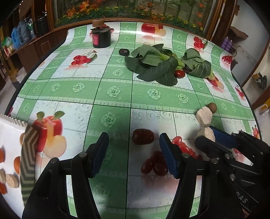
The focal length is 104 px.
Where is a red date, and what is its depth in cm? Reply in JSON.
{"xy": [143, 136], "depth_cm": 11.7}
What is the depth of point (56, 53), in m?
0.244
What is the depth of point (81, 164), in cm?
6.3
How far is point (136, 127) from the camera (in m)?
0.140
